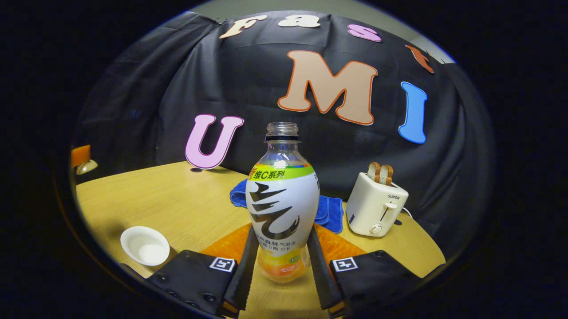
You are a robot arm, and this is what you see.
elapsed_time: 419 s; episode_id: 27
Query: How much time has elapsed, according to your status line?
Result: The elapsed time is 419 s.
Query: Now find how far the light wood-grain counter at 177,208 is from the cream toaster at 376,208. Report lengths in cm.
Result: 51.0 cm
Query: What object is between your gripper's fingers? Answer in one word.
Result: Bottle
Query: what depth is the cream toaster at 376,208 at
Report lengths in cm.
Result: 28.2 cm
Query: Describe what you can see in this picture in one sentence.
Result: A fisheye view shows a gripper at a clear bottle on a wooden table, with a white bowl, a blue towel and a toaster holding bread nearby, and large colourful letters on a black cloth behind.
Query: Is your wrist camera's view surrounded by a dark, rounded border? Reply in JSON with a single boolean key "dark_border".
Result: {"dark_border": true}
